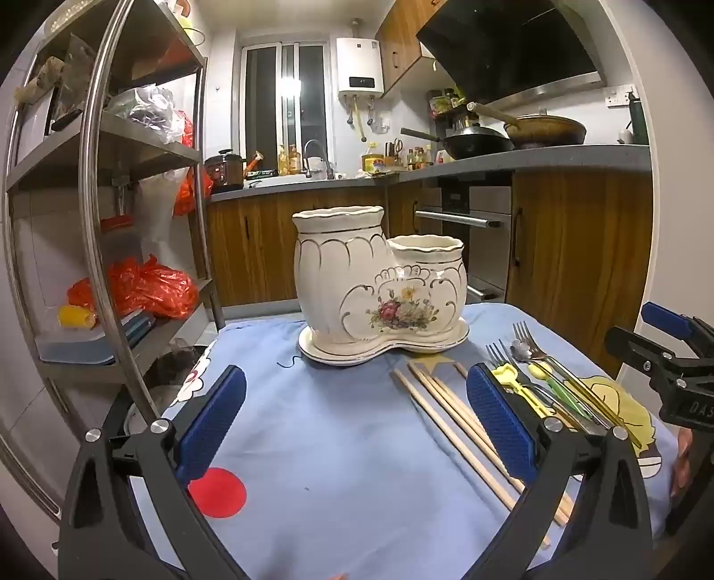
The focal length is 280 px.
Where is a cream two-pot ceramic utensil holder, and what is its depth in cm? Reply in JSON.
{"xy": [379, 285], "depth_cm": 23.5}
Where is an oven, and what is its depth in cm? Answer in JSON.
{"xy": [472, 232], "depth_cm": 78.9}
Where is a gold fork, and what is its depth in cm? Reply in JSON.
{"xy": [575, 388], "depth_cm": 18.5}
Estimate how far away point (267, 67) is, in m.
1.667
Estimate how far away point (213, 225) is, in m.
1.422
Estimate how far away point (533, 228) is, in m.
0.527
